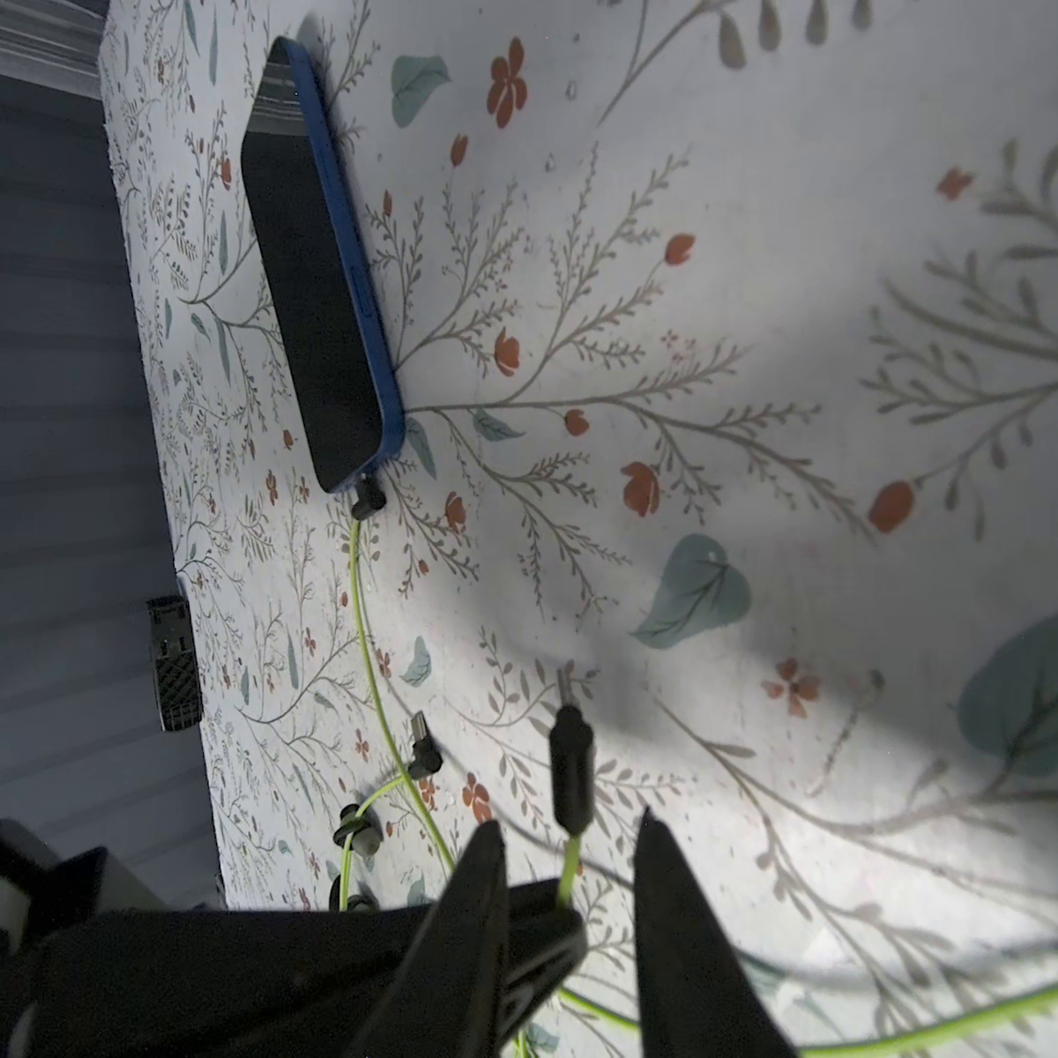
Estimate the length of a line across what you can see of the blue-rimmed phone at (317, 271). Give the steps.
Actual span ≈ 14.8 cm
Endpoints: (267, 67), (367, 474)
Span in pixels = sqrt((367 - 267)^2 + (474 - 67)^2) = 419 px
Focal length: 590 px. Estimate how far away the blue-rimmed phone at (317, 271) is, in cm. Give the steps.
Depth = focal length * actual span / span in pixels = 590 * 14.8 / 419 = 20.8 cm
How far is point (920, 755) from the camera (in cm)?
9.8
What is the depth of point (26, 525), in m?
0.50
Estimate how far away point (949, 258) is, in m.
0.09
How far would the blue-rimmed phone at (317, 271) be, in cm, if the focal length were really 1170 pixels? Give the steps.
Depth = focal length * actual span / span in pixels = 1170 * 14.8 / 419 = 41.3 cm
